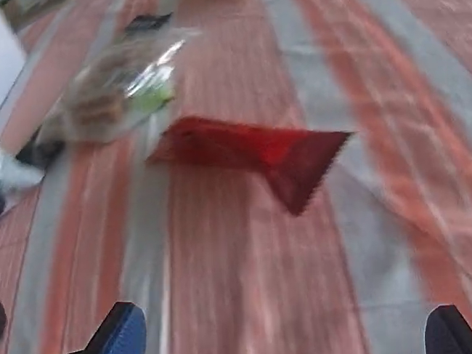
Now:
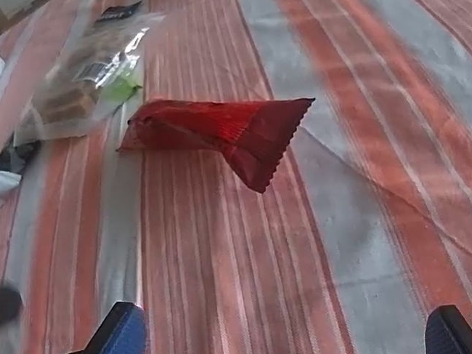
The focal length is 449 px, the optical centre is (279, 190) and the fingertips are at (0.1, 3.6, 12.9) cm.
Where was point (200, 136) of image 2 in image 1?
[241, 157]
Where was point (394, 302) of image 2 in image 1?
[414, 327]
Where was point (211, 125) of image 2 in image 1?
[252, 147]
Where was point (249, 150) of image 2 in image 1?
[289, 175]
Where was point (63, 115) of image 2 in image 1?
[92, 120]
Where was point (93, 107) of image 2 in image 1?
[123, 115]
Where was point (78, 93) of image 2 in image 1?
[110, 99]
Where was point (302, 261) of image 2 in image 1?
[329, 283]
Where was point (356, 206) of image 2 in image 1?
[382, 236]
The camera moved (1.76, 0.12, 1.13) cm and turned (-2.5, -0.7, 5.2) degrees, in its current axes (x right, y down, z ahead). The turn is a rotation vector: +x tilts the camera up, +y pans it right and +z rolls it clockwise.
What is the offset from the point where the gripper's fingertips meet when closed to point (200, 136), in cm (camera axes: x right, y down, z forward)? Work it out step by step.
In image 1: (241, 157)
Lens distortion: small
Corrected for the turn = (241, 157) rotated by (2.5, 0.7, -5.2) degrees = (243, 141)
Parallax in x = 243 - 200 = 43 px
Pixels from centre = 243 - 279 = -36 px
Depth = (focal length × move right - pixels from centre × move ahead) / parallax = (449 × 1.76 - (-36) × 1.13) / 43 = (790.24 - (-40.68)) / 43 = 830.92 / 43 = 19.3 cm
Right of the camera = (x - centre x) × depth / focal length = (200 - 279) × 19.3 / 449 = -3.4 cm
Down from the camera = (y - centre y) × depth / focal length = (136 - 190) × 19.3 / 449 = -2.3 cm
Offset = (right, down, depth) - fingertips = (-3.4, -2.3, 19.3) - (0.1, 3.6, 12.9) = (-3.5, -5.9, 6.4) cm
Is that point where the fingertips would close? no
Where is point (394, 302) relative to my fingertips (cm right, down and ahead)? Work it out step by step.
In image 1: (414, 327)
Lens distortion: too large to triangulate
Depth ≈ 15.6 cm
Right of the camera ≈ 4.2 cm
Down from the camera ≈ 4.1 cm
Offset = (right, down, depth) - fingertips = (4.2, 4.1, 15.6) - (0.1, 3.6, 12.9) = (4.1, 0.5, 2.7) cm
Is that point where the fingertips would close? no
